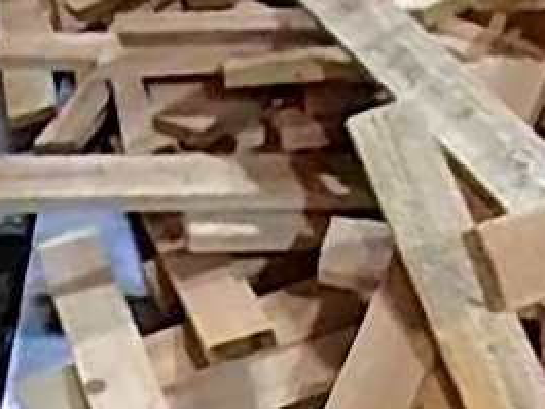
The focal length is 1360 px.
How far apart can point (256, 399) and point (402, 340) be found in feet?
0.442

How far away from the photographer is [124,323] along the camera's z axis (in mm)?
941

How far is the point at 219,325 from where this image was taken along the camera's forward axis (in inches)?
34.99

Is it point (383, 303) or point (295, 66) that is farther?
point (295, 66)

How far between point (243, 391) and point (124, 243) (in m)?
0.294

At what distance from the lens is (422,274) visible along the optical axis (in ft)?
2.625

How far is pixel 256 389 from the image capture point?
92.7cm

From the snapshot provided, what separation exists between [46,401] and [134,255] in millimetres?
237

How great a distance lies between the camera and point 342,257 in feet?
2.832

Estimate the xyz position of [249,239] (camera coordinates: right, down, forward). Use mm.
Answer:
(-17, 26, 999)

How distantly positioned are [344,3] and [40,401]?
1.154 ft

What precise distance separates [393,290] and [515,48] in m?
0.234

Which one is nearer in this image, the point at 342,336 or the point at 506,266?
the point at 506,266

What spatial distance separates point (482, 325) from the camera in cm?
75.9

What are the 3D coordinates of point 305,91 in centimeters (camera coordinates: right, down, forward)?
(2.5, -8.5, 104.4)

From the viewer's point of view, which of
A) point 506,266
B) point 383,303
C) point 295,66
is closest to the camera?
point 506,266

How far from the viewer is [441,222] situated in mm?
821

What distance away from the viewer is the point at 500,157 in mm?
839

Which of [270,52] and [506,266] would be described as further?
[270,52]

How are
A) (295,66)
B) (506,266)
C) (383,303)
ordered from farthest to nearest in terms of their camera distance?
(295,66) > (383,303) > (506,266)

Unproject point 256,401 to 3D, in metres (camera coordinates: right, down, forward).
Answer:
(-0.011, 0.132, 0.905)

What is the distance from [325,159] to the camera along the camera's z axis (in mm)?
1018

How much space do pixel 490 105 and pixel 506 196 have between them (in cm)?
8.0
